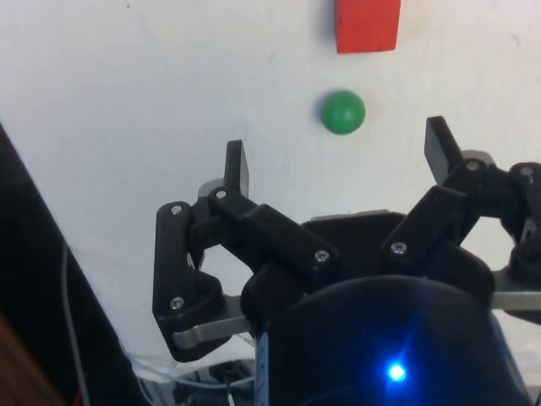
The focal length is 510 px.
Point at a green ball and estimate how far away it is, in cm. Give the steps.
Pixel: (342, 112)
Opposite edges: (325, 127), (357, 95)
Apparent size = √((357 - 325)² + (127 - 95)²) = 45 px
Physical size ≈ 4.4 cm
Distance = focal length × physical size / apparent size = 510 × 4.4 / 45 = 49.9 cm
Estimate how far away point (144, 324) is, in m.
0.81
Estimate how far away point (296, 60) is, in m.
0.50
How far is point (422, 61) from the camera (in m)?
0.50
